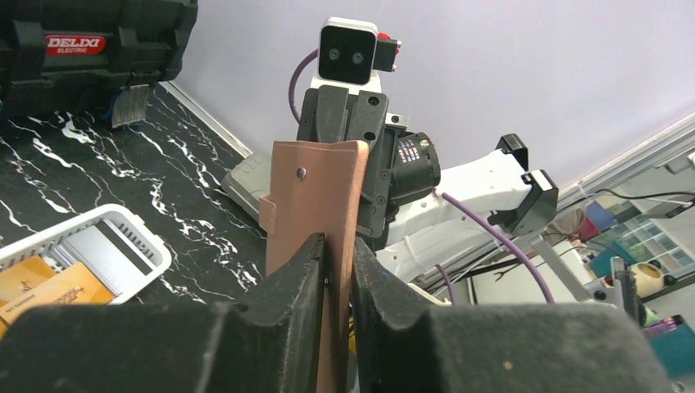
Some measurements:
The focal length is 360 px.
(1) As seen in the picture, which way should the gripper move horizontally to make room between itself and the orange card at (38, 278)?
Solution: right
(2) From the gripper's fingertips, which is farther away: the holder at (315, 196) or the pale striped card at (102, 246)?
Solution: the pale striped card
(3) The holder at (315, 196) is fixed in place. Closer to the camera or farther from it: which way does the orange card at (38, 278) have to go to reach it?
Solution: closer
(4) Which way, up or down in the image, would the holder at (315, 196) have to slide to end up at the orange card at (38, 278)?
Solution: down
